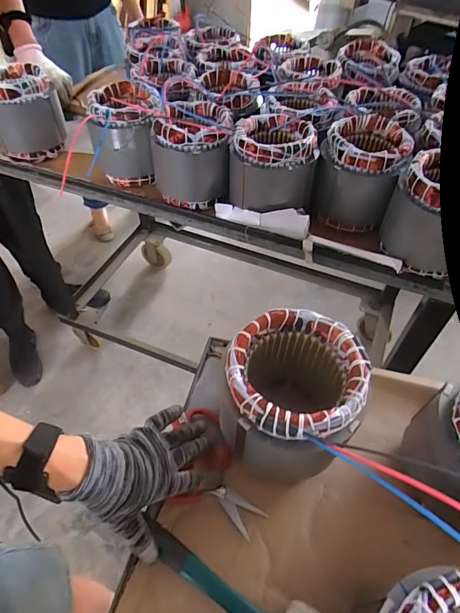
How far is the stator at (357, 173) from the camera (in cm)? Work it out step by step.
Edge pixels: (382, 116), (330, 227)
Real span ≈ 23.2 cm
Span in pixels = √((382 − 330)² + (227 − 116)²) = 123 px
Focal length ≈ 390 px
Distance from the camera = focal length × real span ÷ span in pixels = 390 × 23.2 ÷ 123 = 73.6 cm
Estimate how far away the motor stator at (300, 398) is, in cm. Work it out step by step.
Edge pixels: (294, 309), (294, 483)
Real span ≈ 19.8 cm
Span in pixels = 483 − 309 = 174 px
Distance from the camera = focal length × real span ÷ span in pixels = 390 × 19.8 ÷ 174 = 44.4 cm
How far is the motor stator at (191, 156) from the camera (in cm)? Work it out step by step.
Edge pixels: (194, 101), (194, 210)
Real span ≈ 21.4 cm
Span in pixels = 210 − 101 = 109 px
Distance from the camera = focal length × real span ÷ span in pixels = 390 × 21.4 ÷ 109 = 76.6 cm
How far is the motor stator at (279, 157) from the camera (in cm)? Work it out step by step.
Edge pixels: (272, 113), (272, 211)
Real span ≈ 18.1 cm
Span in pixels = 211 − 113 = 98 px
Distance from the camera = focal length × real span ÷ span in pixels = 390 × 18.1 ÷ 98 = 72.0 cm
